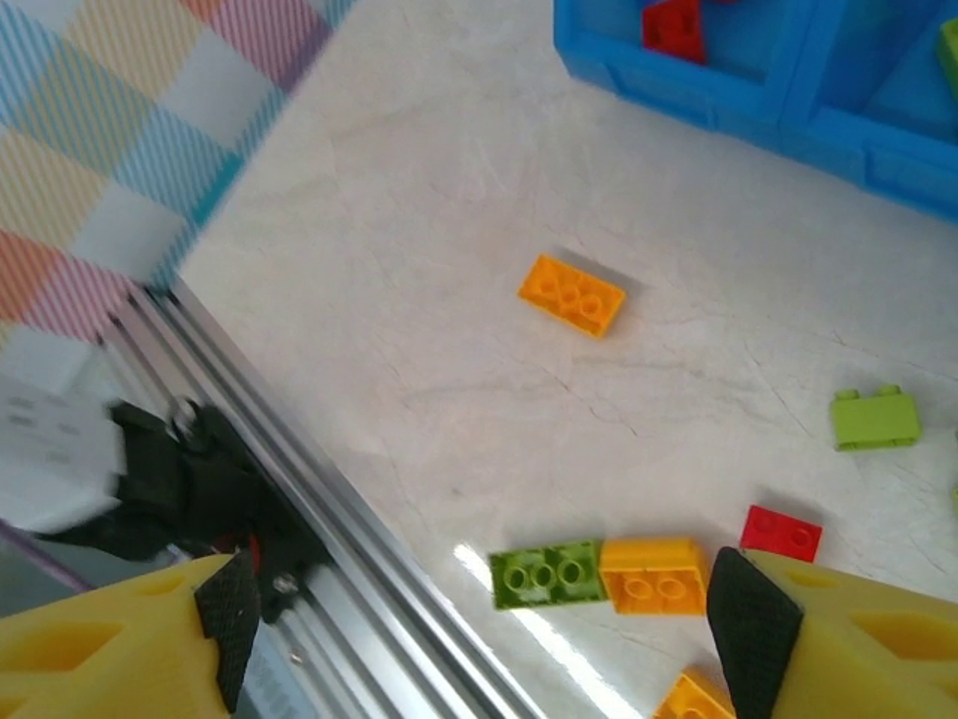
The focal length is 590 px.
- Would a line sliding down from the top of the photo reach the orange brick seen at (572, 294) before the red brick seen at (780, 534)?
[A] no
[B] yes
- B
- Placing a thin print of this photo face up on a lightbox and looking down, which side would the red brick seen at (780, 534) appear on: left or right?
[A] right
[B] left
- A
- Which way, left or right, is the wrong direction to pan the camera to centre the red brick seen at (780, 534)?
[A] right
[B] left
- B
- Reading the image from its top edge downward, does the orange brick seen at (572, 294) come after the red brick seen at (780, 534)?
[A] no
[B] yes
- A
